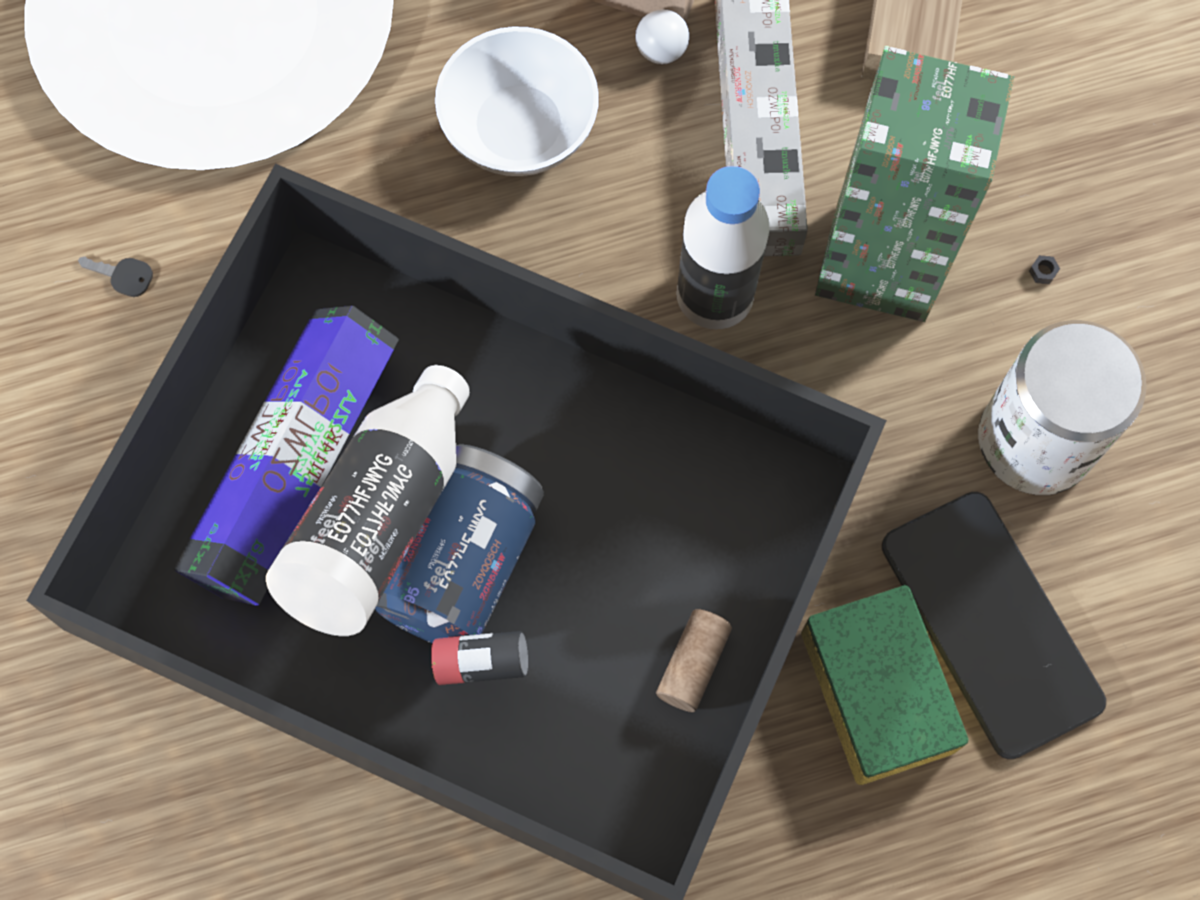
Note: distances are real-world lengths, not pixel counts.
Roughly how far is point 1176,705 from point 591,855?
1.209 ft

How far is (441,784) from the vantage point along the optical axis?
0.963 m

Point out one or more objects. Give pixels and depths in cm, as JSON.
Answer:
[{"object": "bottle", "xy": [370, 508], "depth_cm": 95.2}, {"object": "box", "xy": [286, 453], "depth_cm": 104.0}]

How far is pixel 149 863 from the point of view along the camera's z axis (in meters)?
1.022

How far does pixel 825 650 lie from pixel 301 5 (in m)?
0.559

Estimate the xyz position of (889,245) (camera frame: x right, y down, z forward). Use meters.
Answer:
(0.171, -0.120, 1.046)

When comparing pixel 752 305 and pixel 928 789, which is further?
pixel 752 305

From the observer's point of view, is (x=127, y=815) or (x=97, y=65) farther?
(x=97, y=65)

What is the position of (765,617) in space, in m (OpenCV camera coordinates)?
(0.100, 0.101, 1.068)

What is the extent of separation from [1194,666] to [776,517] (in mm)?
264

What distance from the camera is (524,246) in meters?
1.147

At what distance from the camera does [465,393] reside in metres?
1.041

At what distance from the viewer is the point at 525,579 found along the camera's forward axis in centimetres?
107.4

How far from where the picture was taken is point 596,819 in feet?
3.376

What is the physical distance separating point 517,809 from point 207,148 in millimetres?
471

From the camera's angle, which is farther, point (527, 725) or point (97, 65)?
point (97, 65)

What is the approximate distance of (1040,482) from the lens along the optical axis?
1.070 m

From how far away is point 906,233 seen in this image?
102.6cm
